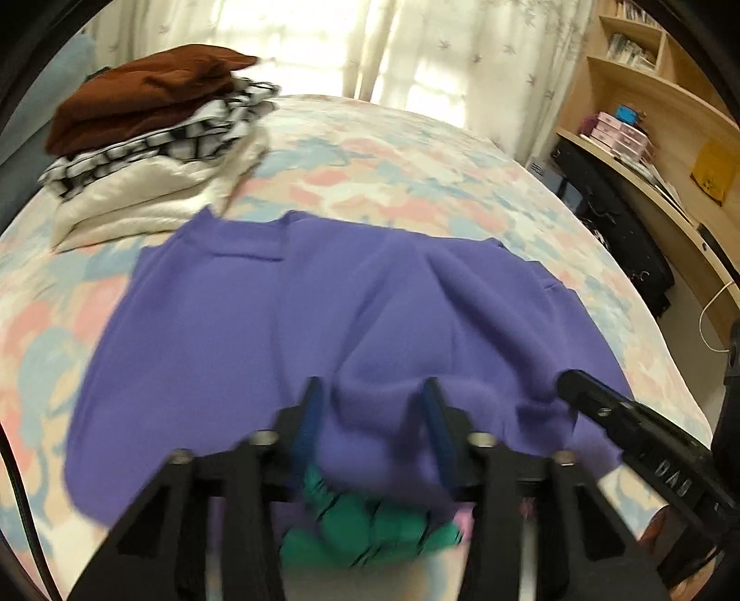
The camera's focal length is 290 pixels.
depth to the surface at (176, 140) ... 21.8 centimetres.
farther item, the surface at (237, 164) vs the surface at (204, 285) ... The surface at (237, 164).
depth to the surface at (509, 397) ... 16.9 centimetres.
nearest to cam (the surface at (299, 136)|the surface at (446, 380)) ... The surface at (446, 380).
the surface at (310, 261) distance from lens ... 21.5 centimetres.
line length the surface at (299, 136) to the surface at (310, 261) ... 46.2 centimetres.
